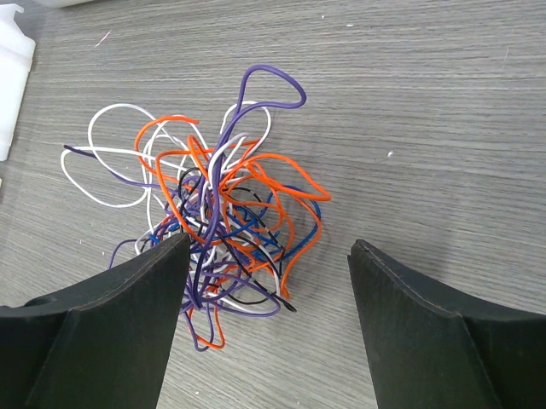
How far back from the lens is point (345, 125)? No need to be exact. Tell me briefly. Answer: 207 millimeters, roughly.
What depth does the camera see point (317, 361) at? No need to be exact. Tell me briefly. Answer: About 195 millimeters.
Need depth of point (166, 144) from the camera. No need to be exact. Tell me briefly. Answer: Around 272 millimeters.
Point (430, 155) is less than 350 millimeters from camera, true? Answer: yes
How far away does point (463, 104) sit from the point where this was shot? No need to be exact. Tell me briefly. Answer: Close to 178 millimeters.
Seen from the camera, which is farther off, point (247, 25) or point (80, 42)? Answer in a sentence. Answer: Point (80, 42) sits farther back.
How distant is point (463, 104) from point (345, 125)? No need to be exact. Answer in a sentence. Answer: My estimate is 65 millimeters.
